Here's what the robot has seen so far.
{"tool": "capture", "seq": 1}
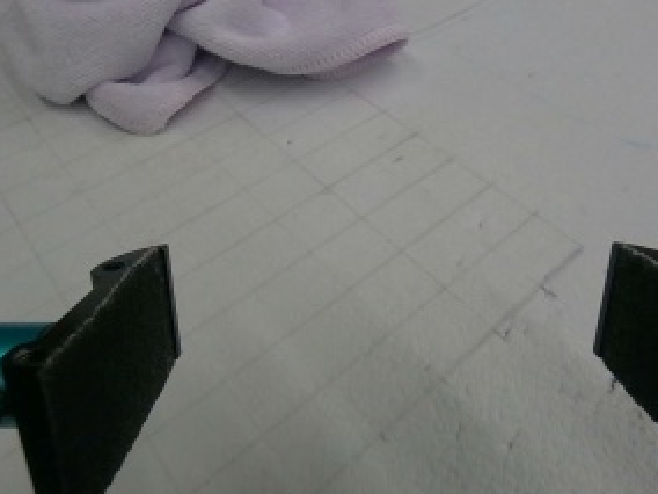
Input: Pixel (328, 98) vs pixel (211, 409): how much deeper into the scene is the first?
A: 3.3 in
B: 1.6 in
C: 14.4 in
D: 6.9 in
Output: A
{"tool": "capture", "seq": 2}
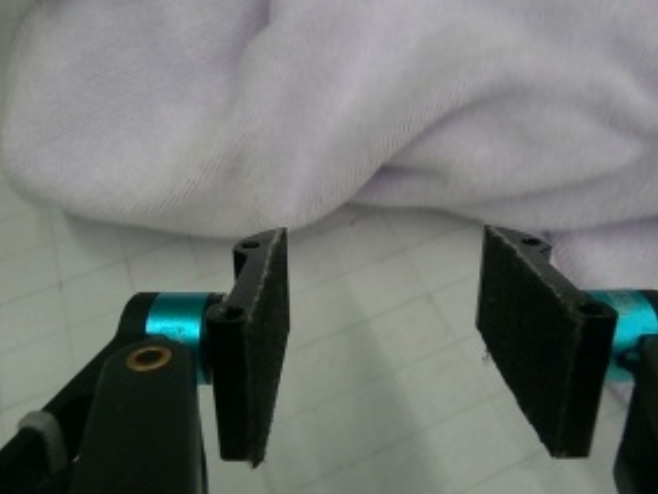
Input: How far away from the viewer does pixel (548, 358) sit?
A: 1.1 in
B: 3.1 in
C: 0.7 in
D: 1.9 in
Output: B
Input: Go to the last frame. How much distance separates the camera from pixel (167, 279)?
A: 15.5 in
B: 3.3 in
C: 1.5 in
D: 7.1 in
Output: D
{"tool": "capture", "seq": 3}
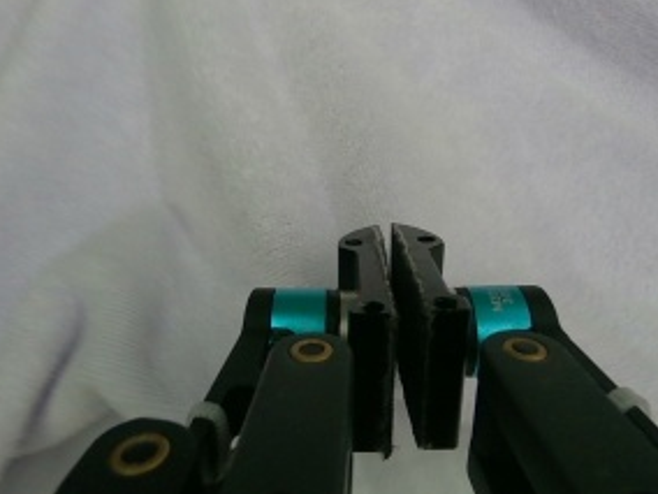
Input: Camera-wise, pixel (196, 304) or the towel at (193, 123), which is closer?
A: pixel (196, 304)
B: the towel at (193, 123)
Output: A
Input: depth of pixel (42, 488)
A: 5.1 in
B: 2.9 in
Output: A
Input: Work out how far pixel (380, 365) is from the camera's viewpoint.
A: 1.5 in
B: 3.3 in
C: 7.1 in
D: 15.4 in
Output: B
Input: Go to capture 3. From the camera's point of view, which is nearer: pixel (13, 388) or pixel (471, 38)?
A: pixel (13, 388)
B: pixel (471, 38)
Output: A
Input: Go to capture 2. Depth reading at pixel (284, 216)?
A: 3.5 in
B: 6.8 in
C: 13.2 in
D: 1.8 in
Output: B
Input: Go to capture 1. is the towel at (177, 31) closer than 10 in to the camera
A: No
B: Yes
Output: B
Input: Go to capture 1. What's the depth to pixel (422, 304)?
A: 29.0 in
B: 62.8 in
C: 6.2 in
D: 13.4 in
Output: C
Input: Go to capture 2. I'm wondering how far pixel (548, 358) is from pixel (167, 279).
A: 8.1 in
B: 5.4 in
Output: B
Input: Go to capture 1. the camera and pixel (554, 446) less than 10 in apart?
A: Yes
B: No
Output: A
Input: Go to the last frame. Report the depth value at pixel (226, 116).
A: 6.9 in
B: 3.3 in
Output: A
